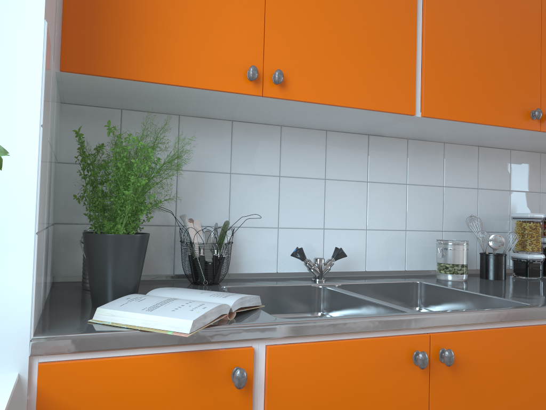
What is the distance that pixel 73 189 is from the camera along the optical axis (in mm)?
1463

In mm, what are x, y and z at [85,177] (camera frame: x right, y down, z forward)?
(-404, -52, 1100)

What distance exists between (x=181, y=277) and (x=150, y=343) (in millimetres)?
693

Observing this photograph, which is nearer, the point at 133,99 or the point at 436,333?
the point at 436,333

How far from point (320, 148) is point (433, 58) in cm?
49

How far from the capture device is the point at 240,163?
5.45 ft

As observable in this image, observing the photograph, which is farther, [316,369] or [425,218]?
[425,218]

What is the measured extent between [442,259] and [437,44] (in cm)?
77

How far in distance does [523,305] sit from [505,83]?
78 centimetres

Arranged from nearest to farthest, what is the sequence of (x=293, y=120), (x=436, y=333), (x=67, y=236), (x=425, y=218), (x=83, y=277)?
(x=436, y=333) → (x=83, y=277) → (x=67, y=236) → (x=293, y=120) → (x=425, y=218)

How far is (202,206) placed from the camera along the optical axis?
1.61 m

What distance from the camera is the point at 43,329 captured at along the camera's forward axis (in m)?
0.86

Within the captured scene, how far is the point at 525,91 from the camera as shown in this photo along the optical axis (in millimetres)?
1664

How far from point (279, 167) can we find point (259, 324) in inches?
33.2

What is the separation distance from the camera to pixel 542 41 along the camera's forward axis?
66.9 inches

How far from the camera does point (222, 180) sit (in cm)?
164

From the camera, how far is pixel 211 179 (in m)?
1.62

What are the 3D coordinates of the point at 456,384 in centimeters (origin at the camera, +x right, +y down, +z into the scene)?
(48, 44, 113)

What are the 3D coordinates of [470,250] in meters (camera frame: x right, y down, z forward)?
(0.91, 0.22, 2.02)

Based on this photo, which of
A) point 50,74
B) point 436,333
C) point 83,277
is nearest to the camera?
point 50,74

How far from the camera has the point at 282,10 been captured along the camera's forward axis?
133 centimetres

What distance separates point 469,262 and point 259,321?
1377 mm

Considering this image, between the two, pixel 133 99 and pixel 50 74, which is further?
pixel 133 99
